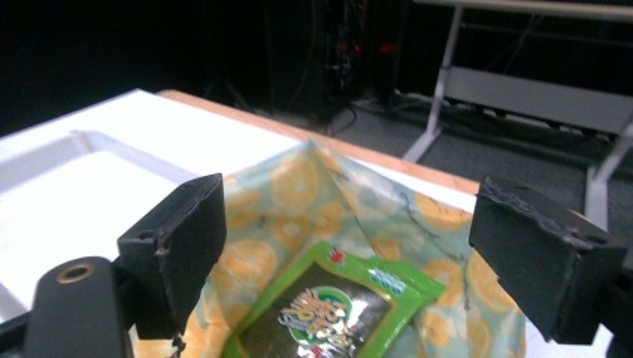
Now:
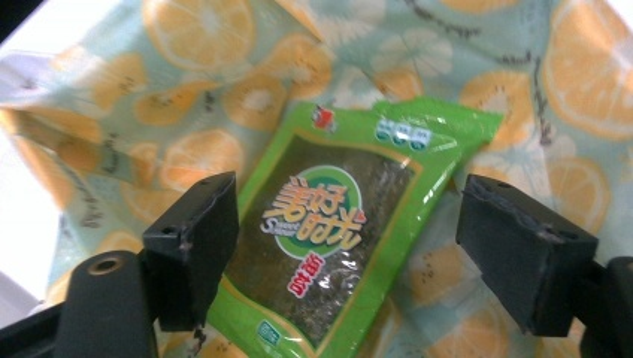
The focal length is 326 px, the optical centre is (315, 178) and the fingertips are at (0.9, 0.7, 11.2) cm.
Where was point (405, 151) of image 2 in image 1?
[387, 292]
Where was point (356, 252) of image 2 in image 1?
[348, 350]
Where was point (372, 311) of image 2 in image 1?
out of view
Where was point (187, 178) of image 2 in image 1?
[239, 269]
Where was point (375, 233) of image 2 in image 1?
[361, 341]
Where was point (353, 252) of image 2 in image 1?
[346, 350]
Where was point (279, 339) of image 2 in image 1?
out of view
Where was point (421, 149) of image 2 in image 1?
[398, 294]
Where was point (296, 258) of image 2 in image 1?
[303, 346]
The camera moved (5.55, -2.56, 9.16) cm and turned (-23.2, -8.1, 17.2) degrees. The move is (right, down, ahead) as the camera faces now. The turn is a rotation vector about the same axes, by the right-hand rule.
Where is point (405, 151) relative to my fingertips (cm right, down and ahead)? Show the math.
Match in image 1: (387, 292)
Lens distortion: small
Corrected for the turn = (387, 292) rotated by (23.2, 8.1, -17.2) degrees = (444, 126)
Parallax in x = 444 - 405 = 39 px
Pixels from centre = 444 - 315 = 129 px
Depth = (focal length * move right - pixels from centre * move ahead) / parallax = (326 * 5.55 - 129 * 9.16) / 39 = (1809.3 - 1181.64) / 39 = 627.66 / 39 = 16.1 cm
Right of the camera = (x - centre x) * depth / focal length = (405 - 315) * 16.1 / 326 = 4.4 cm
Down from the camera = (y - centre y) * depth / focal length = (151 - 178) * 16.1 / 326 = -1.3 cm
From the fingertips = (right, down, depth) - fingertips = (4.4, -1.3, 16.1) - (0.9, 0.7, 11.2) = (3.5, -2.0, 4.9) cm
If I closed now, would that point be between the fingertips? no
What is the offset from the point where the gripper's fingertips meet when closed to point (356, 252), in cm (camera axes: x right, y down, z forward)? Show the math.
Match in image 1: (348, 350)
Lens distortion: small
Corrected for the turn = (348, 350) rotated by (23.2, 8.1, -17.2) degrees = (417, 187)
Parallax in y = 187 - 252 = -65 px
Pixels from centre = 187 - 178 = 9 px
Depth = (focal length * move down - pixels from centre * move ahead) / parallax = (326 * (-2.56) - 9 * 9.16) / (-65) = (-834.56 - 82.44) / (-65) = -917 / (-65) = 14.1 cm
Right of the camera = (x - centre x) * depth / focal length = (356 - 315) * 14.1 / 326 = 1.8 cm
Down from the camera = (y - centre y) * depth / focal length = (252 - 178) * 14.1 / 326 = 3.2 cm
From the fingertips = (right, down, depth) - fingertips = (1.8, 3.2, 14.1) - (0.9, 0.7, 11.2) = (0.9, 2.5, 2.9) cm
If I closed now, would that point be between the fingertips? no
